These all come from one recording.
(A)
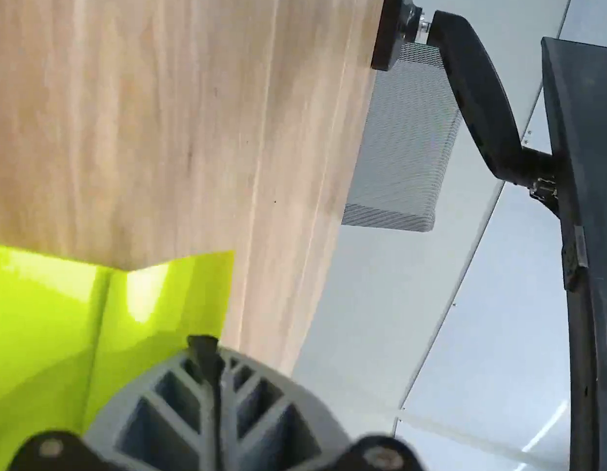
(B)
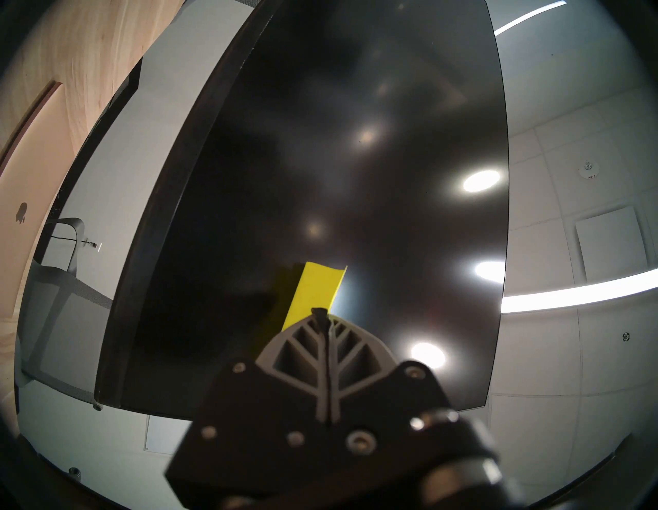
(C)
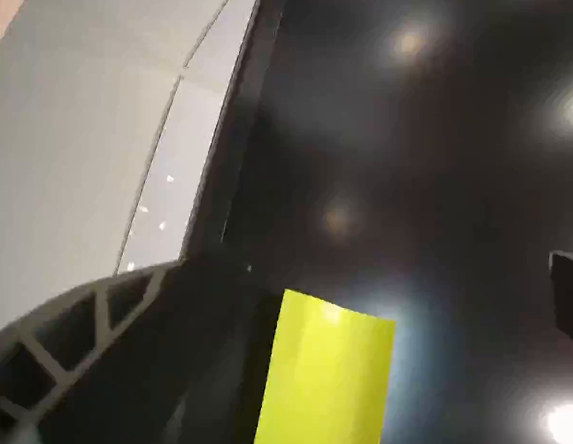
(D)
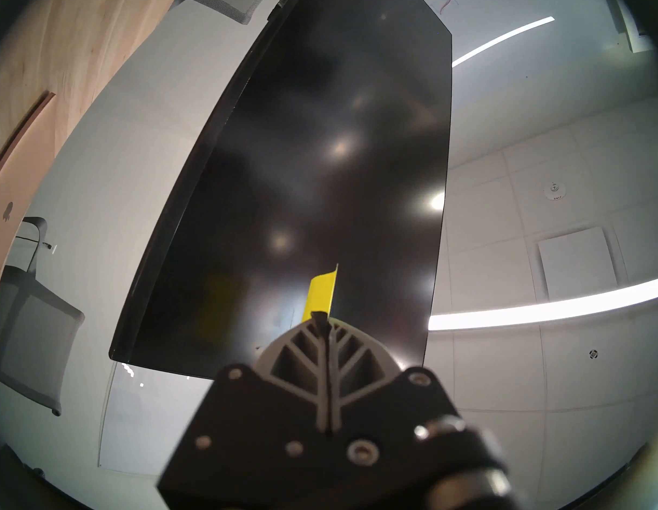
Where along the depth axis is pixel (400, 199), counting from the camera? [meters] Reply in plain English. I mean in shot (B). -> Around 0.20 metres.
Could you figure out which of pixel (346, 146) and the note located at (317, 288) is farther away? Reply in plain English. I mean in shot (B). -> It would be pixel (346, 146).
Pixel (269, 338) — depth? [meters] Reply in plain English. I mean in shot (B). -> Somewhere near 0.14 metres.
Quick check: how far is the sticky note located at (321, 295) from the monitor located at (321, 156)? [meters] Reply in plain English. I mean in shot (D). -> Estimated: 0.18 metres.
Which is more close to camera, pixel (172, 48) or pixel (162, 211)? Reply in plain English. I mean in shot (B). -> It looks like pixel (162, 211) is nearer.
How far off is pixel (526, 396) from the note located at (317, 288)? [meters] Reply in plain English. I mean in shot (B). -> Around 1.97 metres.
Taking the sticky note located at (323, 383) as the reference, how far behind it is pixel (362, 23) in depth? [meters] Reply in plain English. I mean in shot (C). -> Roughly 0.06 metres.
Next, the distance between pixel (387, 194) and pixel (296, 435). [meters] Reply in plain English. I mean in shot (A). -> That's roughly 1.15 metres.
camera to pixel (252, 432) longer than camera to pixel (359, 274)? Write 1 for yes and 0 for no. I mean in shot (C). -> 0
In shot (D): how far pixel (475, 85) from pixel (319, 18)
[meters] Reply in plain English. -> About 2.05 metres.
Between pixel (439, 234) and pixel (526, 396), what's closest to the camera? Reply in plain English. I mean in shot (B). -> Pixel (439, 234), it seems.
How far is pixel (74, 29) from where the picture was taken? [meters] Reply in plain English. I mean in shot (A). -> Close to 0.08 metres.
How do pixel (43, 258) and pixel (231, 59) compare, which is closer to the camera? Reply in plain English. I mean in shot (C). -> It's pixel (43, 258).
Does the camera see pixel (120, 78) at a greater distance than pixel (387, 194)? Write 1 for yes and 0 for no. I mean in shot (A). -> 0
